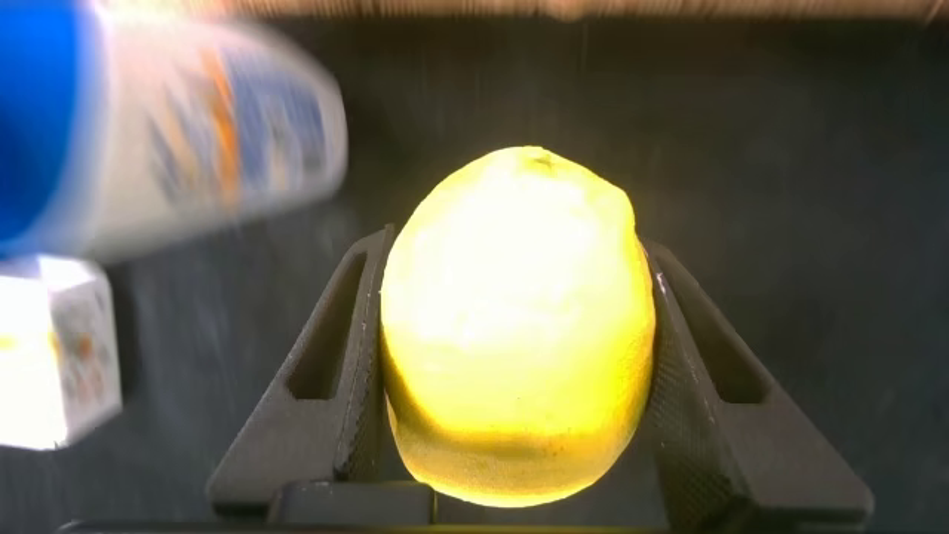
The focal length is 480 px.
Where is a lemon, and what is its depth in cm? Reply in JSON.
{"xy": [519, 313], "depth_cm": 8.0}
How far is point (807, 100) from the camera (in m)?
0.197
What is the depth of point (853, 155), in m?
0.200
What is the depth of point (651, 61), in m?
0.200
